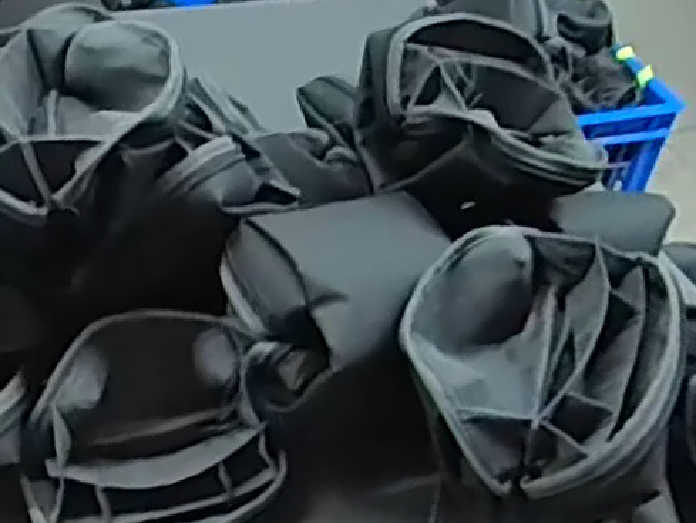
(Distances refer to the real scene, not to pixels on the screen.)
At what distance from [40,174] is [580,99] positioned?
5.081 ft

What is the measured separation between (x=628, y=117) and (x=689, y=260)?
789 mm

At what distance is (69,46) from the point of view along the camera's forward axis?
24.85 inches

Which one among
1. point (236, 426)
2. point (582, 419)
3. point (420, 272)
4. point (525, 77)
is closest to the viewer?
point (582, 419)

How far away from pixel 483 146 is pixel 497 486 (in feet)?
0.784

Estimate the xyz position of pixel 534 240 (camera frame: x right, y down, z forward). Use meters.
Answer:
(0.117, -0.014, 0.637)

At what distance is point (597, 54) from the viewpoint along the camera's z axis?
1.949 m

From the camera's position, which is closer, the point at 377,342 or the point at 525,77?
the point at 377,342

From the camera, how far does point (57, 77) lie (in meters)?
0.649

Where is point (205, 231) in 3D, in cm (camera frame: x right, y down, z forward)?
(-8.8, -1.9, 61.9)

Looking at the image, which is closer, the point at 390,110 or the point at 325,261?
the point at 325,261

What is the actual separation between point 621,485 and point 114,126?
33.6 cm

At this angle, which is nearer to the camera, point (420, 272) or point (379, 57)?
point (420, 272)

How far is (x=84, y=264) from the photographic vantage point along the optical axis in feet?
2.002

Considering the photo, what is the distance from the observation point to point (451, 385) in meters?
0.557

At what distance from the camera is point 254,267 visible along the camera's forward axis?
23.87 inches

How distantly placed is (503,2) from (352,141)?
0.357 m

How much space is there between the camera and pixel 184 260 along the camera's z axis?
2.054 ft

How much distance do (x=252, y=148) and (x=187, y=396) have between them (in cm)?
17.9

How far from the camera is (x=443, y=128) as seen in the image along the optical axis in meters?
0.706

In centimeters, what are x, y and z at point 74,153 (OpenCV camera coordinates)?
(-15.0, -5.9, 54.6)

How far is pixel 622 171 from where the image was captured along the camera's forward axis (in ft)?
7.080

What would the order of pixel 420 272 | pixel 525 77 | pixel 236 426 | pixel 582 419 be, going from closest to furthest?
pixel 582 419 < pixel 420 272 < pixel 236 426 < pixel 525 77
